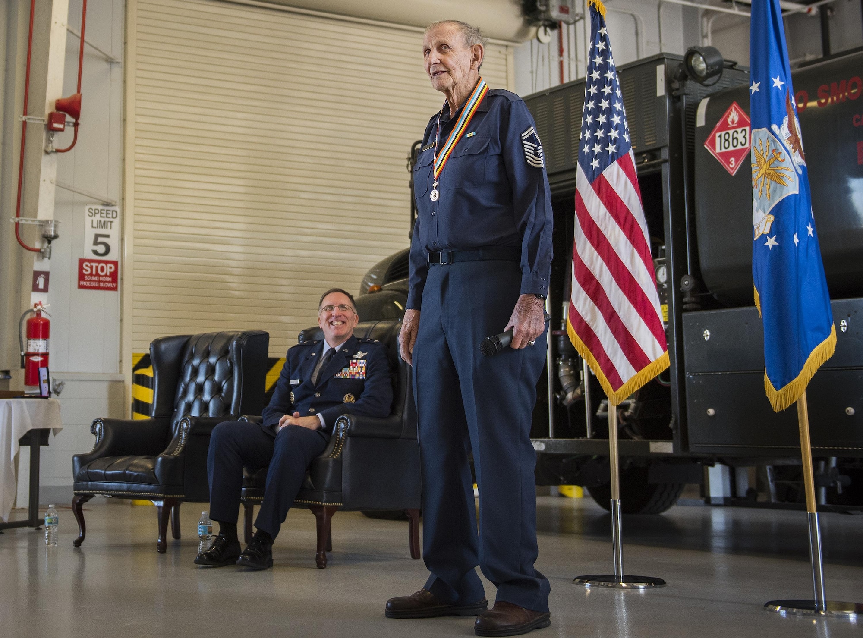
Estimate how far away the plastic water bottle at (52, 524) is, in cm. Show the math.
Edges: (51, 504), (51, 544)
Physical span ≈ 21.8 cm
Apparent span = 544 − 504 = 40 px
Focal length ≈ 950 px
Depth = focal length × physical span / apparent span = 950 × 21.8 / 40 = 517.8 cm
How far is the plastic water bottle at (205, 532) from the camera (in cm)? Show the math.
Edges: (204, 511), (204, 551)
Physical span ≈ 19.0 cm
Apparent span = 551 − 511 = 40 px
Depth = focal length × physical span / apparent span = 950 × 19.0 / 40 = 451.2 cm
